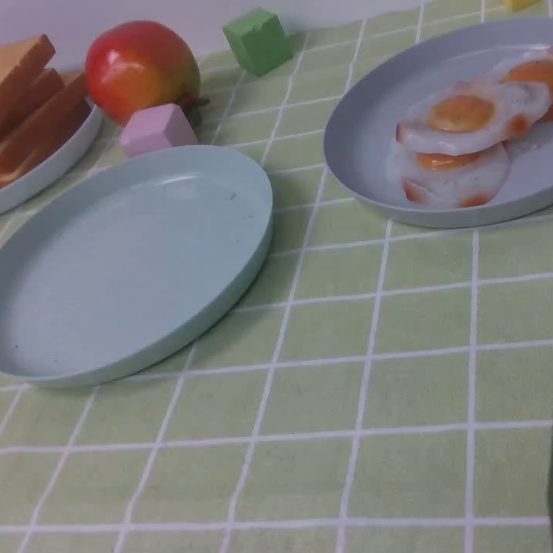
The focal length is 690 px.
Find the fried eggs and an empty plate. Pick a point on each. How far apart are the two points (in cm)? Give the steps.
Fried eggs: pixel (468, 124), depth ≈ 38.3 cm
Empty plate: pixel (118, 269), depth ≈ 41.8 cm
Offset in the image plane ≈ 22.0 cm
Depth offset = 41.8 − 38.3 = 3.5 cm
Straight-line distance = √(offset in the image plane² + depth offset²) = √(22.0² + 3.5²) = 22.3 cm
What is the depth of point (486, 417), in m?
0.278
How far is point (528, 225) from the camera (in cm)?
34.8
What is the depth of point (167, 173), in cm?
46.9
